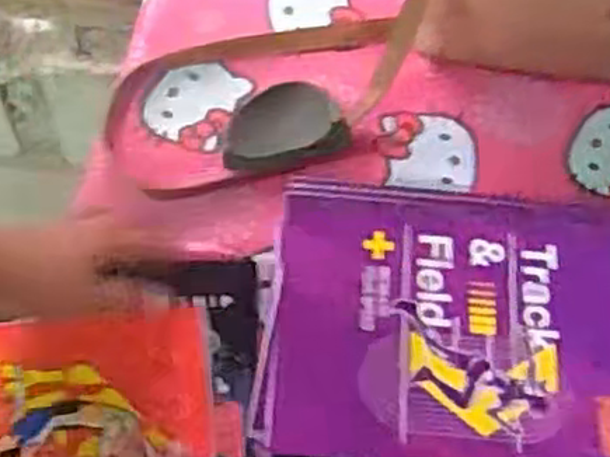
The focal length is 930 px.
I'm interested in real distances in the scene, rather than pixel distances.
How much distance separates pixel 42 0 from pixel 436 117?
0.471 metres

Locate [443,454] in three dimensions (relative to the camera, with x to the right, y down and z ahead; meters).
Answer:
(0.069, 0.113, 0.463)

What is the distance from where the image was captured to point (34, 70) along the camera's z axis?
96.8 cm

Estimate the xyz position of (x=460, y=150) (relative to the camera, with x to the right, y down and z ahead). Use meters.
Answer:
(0.114, -0.057, 0.698)

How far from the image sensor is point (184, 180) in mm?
667

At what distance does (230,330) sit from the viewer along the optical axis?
0.628 meters

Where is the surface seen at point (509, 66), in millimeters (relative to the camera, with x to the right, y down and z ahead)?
(152, -121, 715)

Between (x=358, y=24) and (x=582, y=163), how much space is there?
7.82 inches

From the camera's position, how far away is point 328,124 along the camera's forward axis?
0.670 meters

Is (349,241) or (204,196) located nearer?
(349,241)

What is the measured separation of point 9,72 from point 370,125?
1.512 feet

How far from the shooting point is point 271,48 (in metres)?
0.727

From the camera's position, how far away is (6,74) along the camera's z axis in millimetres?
976

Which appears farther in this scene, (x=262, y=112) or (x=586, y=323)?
(x=262, y=112)

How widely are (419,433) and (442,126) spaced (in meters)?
0.303

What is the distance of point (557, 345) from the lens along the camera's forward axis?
0.493m

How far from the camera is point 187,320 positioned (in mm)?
609

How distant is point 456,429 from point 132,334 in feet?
0.776

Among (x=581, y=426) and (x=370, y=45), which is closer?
(x=581, y=426)

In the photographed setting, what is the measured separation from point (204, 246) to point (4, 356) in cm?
15.3

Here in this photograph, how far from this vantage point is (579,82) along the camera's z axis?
0.717 meters
